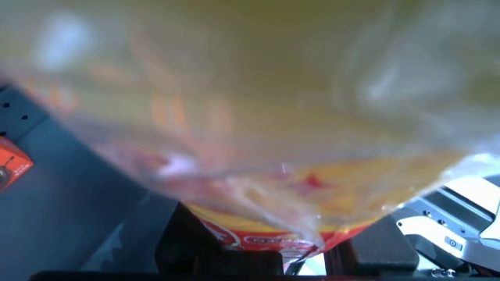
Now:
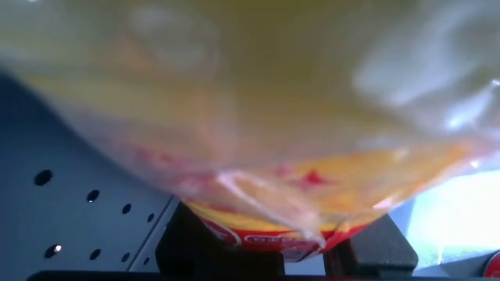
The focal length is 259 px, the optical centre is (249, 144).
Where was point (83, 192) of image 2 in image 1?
out of view
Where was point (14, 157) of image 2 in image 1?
out of view
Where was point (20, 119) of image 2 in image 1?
out of view
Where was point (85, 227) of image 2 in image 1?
out of view
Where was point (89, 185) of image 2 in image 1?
out of view
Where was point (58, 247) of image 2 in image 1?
out of view
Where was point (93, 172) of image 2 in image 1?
out of view
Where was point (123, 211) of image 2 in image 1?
out of view
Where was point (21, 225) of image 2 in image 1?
out of view
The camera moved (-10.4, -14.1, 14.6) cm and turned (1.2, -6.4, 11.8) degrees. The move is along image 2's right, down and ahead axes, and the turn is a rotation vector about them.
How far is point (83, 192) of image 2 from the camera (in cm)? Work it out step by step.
Match in image 1: out of view, so can't triangulate
Depth ≈ 10.4 cm
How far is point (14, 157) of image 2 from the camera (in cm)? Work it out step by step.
Match in image 1: out of view, so can't triangulate
Depth ≈ 7.7 cm
